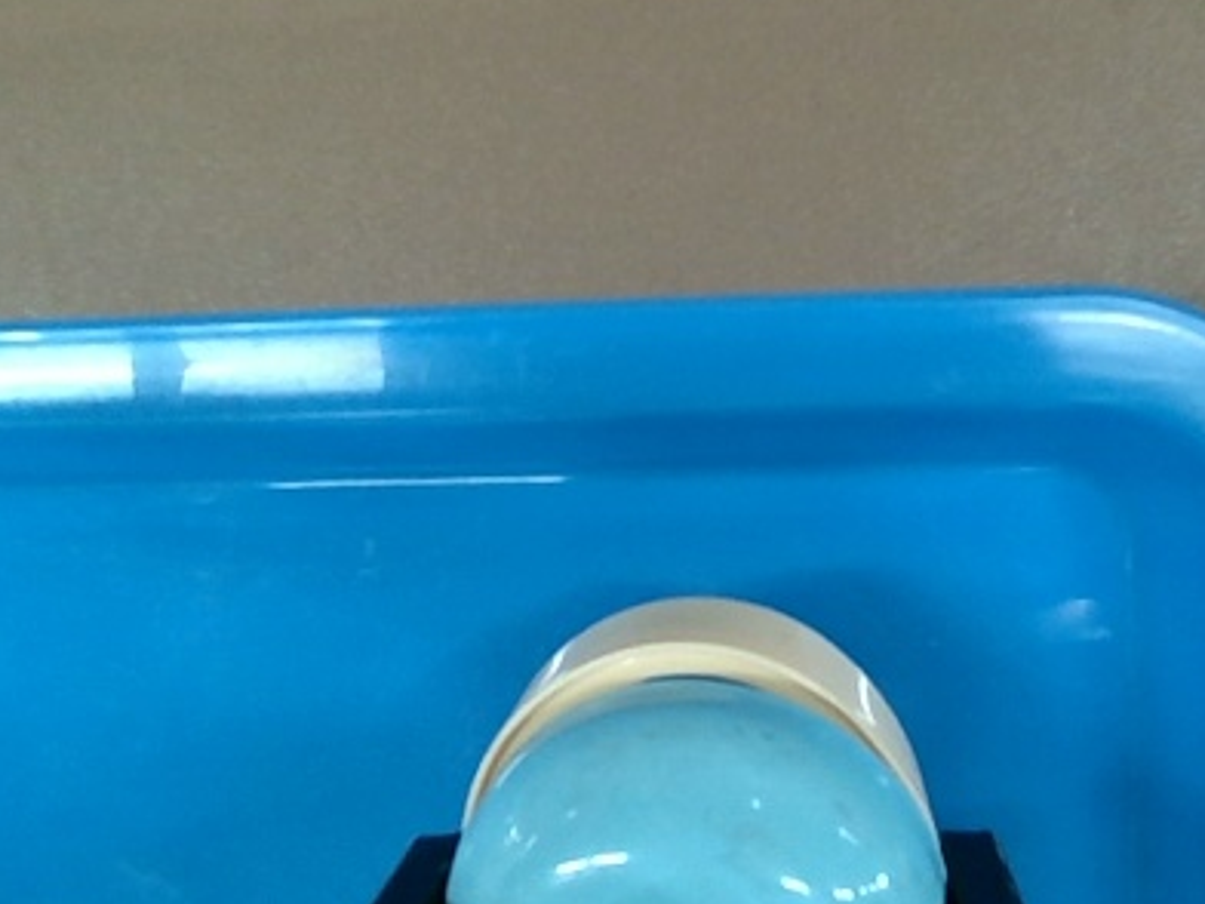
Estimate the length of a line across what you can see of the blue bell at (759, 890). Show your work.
True size ≈ 5.6 cm
Edges: (447, 890), (945, 890)
Apparent size = 945 - 447 = 498 px
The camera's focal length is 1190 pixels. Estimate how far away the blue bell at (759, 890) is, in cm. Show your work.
Depth = focal length * true size / apparent size = 1190 * 5.6 / 498 = 13.4 cm
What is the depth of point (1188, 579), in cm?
16.0
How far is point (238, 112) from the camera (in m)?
0.180
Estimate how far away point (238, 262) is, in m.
0.183
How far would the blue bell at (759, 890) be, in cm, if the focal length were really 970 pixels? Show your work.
Depth = focal length * true size / apparent size = 970 * 5.6 / 498 = 10.9 cm
